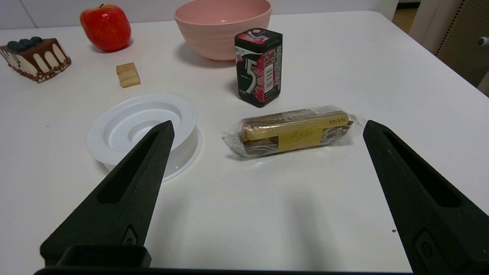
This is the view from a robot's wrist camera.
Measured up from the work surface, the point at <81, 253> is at 128mm.
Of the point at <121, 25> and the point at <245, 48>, the point at <121, 25> is lower.
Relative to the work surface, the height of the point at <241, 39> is 81mm.
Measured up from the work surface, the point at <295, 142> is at 19mm.
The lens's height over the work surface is 183mm.
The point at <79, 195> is 0mm above the work surface.
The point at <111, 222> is 123mm above the work surface.
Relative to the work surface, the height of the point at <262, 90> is 26mm.
